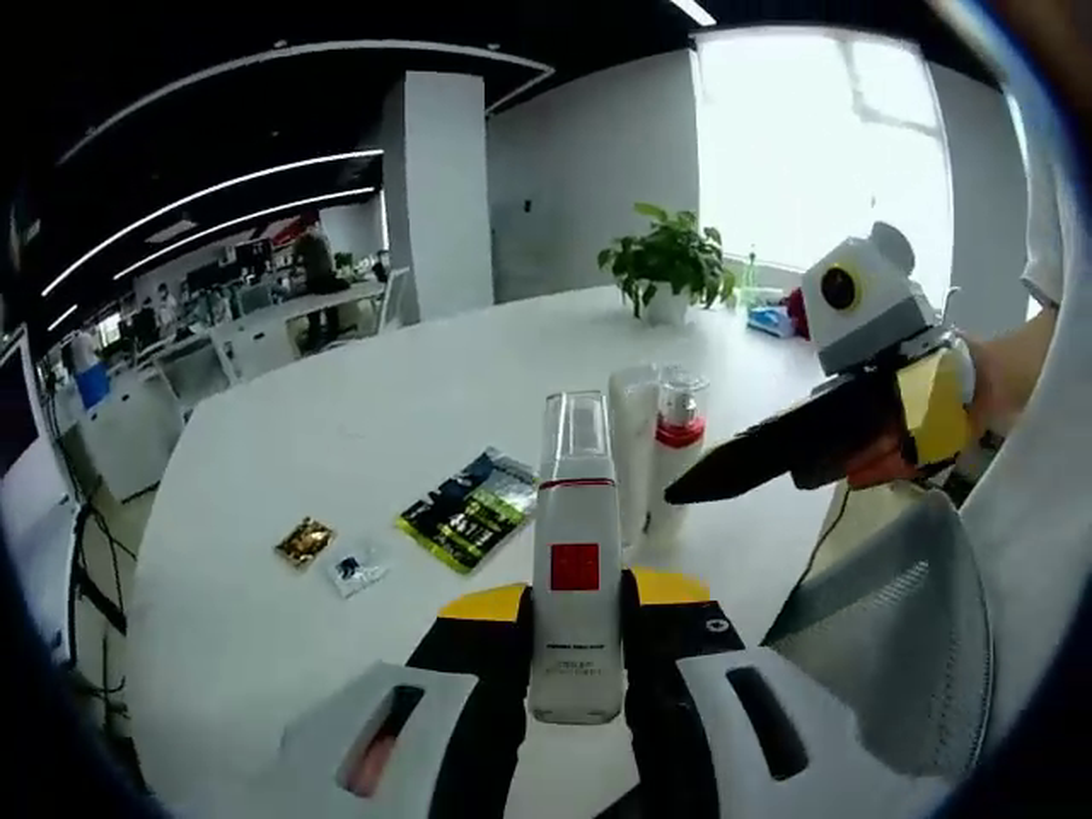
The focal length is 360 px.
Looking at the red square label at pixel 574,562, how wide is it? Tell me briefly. Maybe 1.4 cm.
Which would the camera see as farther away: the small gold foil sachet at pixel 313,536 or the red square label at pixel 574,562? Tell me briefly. Looks like the small gold foil sachet.
